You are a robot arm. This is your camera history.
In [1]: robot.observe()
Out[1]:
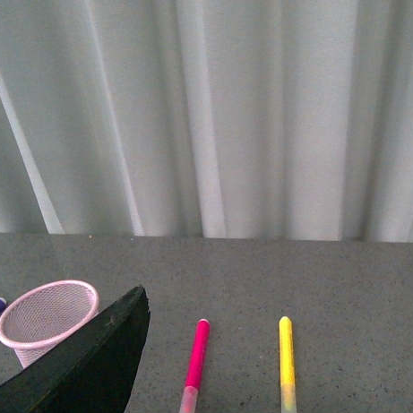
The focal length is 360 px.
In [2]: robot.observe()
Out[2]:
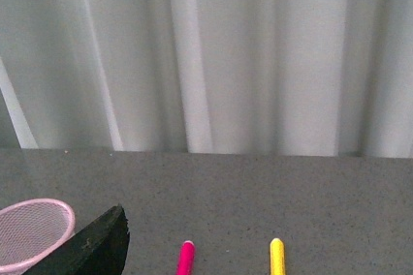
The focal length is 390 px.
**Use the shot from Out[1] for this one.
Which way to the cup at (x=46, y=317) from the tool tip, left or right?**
left

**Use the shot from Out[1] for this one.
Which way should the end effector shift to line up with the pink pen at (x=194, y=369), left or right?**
left

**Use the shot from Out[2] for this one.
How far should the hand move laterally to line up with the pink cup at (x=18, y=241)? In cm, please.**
23.7 to the left

